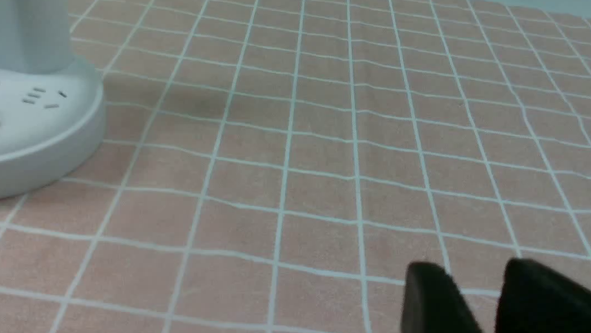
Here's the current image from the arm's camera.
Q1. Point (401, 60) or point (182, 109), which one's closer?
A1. point (182, 109)

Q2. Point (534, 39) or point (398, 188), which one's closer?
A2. point (398, 188)

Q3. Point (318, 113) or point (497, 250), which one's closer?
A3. point (497, 250)

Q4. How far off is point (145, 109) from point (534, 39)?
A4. roughly 40.9 centimeters

